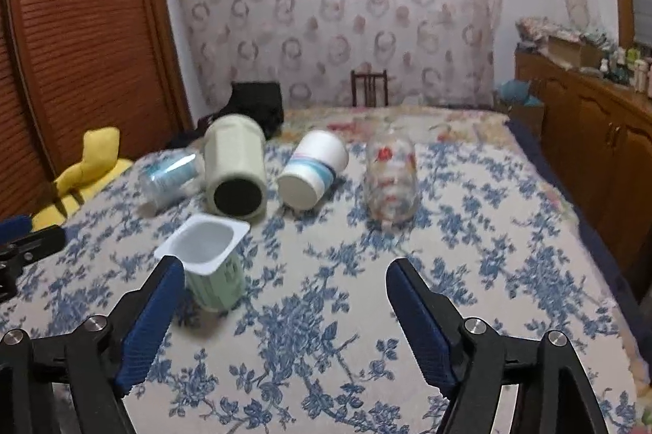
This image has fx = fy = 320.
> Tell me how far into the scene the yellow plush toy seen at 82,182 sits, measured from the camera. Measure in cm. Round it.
About 69 cm.
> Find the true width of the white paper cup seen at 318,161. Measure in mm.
Around 54 mm, I'd say.
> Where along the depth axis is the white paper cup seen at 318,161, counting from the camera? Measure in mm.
I'd say 349 mm.
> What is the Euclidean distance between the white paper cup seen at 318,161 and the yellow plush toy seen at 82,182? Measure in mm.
About 656 mm apart.
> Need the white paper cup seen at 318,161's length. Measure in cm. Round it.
That's around 10 cm.
